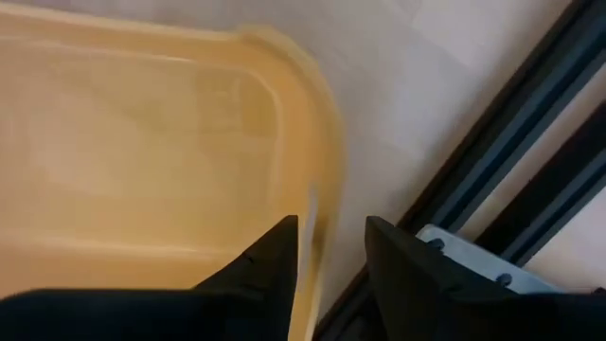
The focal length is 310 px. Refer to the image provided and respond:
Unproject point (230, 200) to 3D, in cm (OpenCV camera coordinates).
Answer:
(-4.2, 1.6, 17.2)

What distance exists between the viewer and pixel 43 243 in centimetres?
17.1

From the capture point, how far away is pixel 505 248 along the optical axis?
0.181 metres

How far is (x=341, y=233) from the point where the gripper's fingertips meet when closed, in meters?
0.082

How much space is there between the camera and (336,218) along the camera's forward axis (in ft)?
0.600

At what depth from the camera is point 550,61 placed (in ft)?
0.464

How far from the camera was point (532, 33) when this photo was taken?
5.86 inches

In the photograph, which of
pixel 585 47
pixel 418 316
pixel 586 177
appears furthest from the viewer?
pixel 586 177

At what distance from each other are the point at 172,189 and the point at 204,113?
47 mm

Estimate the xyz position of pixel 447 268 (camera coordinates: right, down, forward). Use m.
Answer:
(0.032, 0.021, 0.067)

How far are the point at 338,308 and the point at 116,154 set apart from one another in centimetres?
16.8

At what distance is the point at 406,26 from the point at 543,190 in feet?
0.408

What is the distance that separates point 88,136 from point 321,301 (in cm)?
17.1

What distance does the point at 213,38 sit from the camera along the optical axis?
13.9 cm

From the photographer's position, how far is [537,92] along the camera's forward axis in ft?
0.469

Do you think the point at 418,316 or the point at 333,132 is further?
the point at 333,132

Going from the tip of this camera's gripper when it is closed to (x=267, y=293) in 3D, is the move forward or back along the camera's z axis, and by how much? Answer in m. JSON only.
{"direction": "back", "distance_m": 0.052}

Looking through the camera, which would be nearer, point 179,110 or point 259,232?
point 179,110

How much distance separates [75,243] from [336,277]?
0.157 m

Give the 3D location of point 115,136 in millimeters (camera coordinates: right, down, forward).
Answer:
(-96, -18, 154)

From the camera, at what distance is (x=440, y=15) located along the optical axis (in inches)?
5.61

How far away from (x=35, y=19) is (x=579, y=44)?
237 mm

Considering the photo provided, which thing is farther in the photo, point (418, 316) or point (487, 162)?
point (487, 162)

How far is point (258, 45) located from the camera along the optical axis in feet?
0.466

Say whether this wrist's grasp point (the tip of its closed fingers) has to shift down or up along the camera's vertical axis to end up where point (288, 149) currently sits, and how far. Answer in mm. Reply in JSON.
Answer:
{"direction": "up", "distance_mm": 31}

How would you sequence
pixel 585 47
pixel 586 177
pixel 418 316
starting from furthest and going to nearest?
pixel 586 177, pixel 585 47, pixel 418 316

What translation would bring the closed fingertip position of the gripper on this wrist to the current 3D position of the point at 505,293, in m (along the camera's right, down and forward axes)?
(0.028, 0.005, -0.051)
